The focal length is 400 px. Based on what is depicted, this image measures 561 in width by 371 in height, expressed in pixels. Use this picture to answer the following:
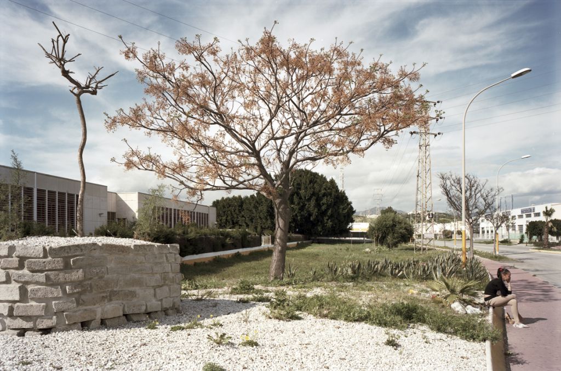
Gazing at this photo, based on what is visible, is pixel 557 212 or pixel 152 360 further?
pixel 557 212

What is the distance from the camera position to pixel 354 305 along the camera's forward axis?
770 centimetres

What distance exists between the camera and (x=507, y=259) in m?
27.1

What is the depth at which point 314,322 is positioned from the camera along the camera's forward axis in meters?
6.83

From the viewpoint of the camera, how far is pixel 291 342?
574cm

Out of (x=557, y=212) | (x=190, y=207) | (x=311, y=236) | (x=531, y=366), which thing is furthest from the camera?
(x=557, y=212)

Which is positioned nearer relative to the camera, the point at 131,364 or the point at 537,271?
the point at 131,364

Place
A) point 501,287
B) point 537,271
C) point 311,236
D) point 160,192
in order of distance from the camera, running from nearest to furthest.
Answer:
point 501,287 → point 160,192 → point 537,271 → point 311,236

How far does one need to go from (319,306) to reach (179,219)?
27.2 meters

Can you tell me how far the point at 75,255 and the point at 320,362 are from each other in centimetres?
368

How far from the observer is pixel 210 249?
22500mm

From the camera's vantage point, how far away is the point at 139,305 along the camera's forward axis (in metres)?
6.48

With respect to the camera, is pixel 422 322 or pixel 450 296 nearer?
pixel 422 322

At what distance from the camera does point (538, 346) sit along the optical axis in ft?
22.5

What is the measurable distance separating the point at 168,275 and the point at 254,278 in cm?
663

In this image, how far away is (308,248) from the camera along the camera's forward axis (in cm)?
3378

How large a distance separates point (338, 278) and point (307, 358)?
24.1ft

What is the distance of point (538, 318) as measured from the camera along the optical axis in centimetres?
919

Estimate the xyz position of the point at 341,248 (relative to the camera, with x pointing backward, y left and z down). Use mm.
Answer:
(-34125, -5172, 5311)

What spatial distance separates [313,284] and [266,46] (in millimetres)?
6908

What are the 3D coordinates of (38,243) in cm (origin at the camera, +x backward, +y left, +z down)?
(-593, 357, 86)

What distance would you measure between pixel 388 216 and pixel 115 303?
3248cm

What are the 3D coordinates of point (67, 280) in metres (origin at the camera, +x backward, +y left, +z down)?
(-5.57, 2.94, 1.31)
